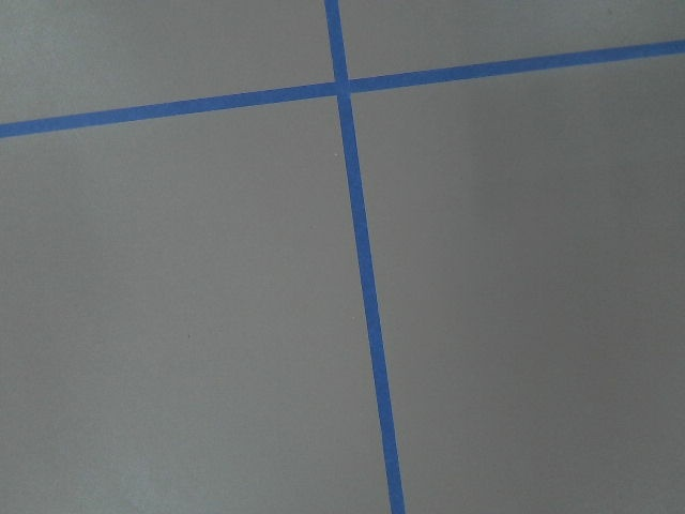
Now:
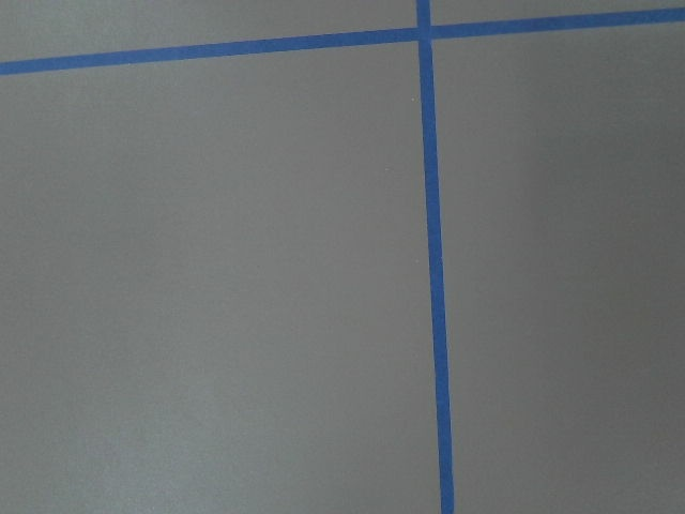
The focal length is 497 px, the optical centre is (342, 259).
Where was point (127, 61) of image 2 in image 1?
[35, 131]
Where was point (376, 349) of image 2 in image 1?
[319, 411]
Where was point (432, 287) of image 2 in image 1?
[372, 342]
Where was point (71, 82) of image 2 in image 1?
out of view
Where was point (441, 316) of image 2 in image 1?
[383, 371]
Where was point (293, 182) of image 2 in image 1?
[220, 245]
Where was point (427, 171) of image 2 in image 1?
[356, 225]
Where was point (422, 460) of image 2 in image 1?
out of view
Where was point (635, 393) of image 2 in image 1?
[580, 431]
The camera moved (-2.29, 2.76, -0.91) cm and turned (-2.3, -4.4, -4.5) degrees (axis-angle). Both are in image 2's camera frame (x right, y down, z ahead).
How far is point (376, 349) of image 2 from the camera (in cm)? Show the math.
Match in image 1: (319, 411)
Lens distortion: small
With the camera's turn undone = (319, 411) rotated by (2.3, 4.4, 4.5) degrees = (346, 388)
Parallax in y = 388 - 349 = 39 px
Pixels from centre = 388 - 259 = 129 px
Depth = (focal length · move down - pixels from centre · move ahead) / parallax = (497 · 2.76 - 129 · (-0.91)) / 39 = (1371.72 - (-117.39)) / 39 = 1489.11 / 39 = 38.2 cm
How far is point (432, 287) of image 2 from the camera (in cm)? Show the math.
Match in image 1: (372, 342)
Lens distortion: small
With the camera's turn undone = (372, 342) rotated by (2.3, 4.4, 4.5) degrees = (404, 326)
Parallax in y = 326 - 287 = 39 px
Pixels from centre = 326 - 259 = 67 px
Depth = (focal length · move down - pixels from centre · move ahead) / parallax = (497 · 2.76 - 67 · (-0.91)) / 39 = (1371.72 - (-60.97)) / 39 = 1432.69 / 39 = 36.7 cm
